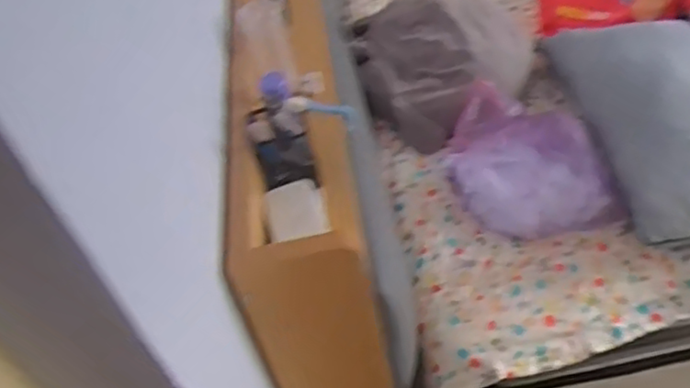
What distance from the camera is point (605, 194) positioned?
3.526 ft

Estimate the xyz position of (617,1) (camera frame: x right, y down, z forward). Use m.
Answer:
(0.598, -0.422, 1.380)

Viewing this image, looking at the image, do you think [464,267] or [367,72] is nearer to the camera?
[464,267]

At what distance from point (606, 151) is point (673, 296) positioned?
0.846 feet

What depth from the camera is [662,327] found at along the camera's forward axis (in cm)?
96.3

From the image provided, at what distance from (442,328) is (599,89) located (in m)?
0.599

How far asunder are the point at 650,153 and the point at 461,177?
0.320m

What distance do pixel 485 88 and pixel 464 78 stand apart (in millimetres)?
44

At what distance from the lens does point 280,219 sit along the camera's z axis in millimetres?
825

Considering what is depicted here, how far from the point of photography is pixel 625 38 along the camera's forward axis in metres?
1.249

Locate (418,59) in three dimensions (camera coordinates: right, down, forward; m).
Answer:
(0.148, -0.268, 1.300)

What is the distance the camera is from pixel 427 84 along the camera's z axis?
1.250m

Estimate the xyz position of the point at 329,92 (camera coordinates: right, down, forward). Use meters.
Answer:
(-0.023, -0.170, 1.108)

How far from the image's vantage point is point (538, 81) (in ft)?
4.331

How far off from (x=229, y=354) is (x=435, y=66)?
0.650 metres

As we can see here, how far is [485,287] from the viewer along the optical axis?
1.033 m

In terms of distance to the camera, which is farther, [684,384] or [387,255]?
[684,384]

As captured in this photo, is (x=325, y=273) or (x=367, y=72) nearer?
(x=325, y=273)

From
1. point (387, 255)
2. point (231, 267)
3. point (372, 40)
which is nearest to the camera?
point (231, 267)

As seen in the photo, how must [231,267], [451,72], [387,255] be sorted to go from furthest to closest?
[451,72], [387,255], [231,267]

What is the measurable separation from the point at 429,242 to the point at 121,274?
478 mm

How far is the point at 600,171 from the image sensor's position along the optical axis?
108.6cm

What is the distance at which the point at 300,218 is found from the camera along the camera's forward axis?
0.812 m
